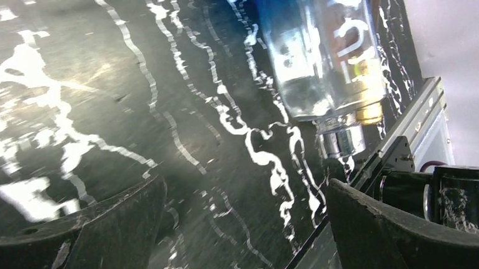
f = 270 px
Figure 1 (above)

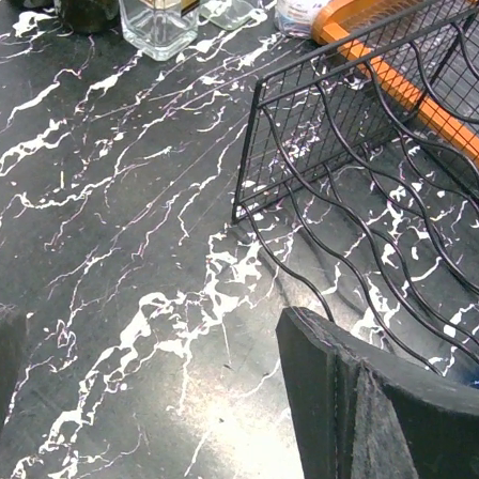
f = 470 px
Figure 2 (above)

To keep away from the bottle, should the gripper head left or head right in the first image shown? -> Left
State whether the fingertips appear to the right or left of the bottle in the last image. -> Right
